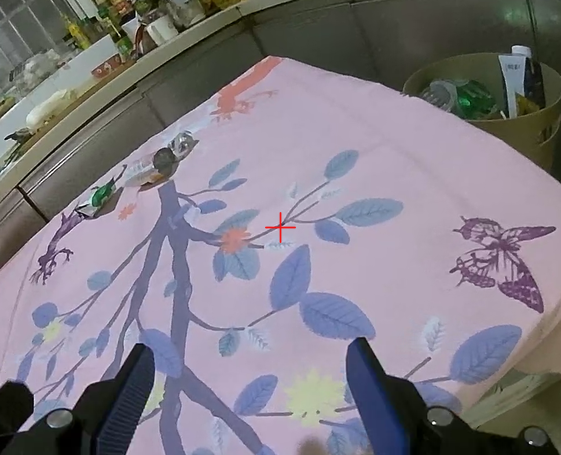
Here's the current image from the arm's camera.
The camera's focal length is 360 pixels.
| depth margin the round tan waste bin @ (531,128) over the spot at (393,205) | 3.9 centimeters. |
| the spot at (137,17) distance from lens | 107.0 centimeters. |
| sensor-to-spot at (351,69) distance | 78.4 centimeters. |
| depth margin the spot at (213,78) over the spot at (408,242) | 69.0 centimeters. |
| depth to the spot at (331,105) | 37.8 centimeters. |
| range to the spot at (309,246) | 25.2 centimeters. |
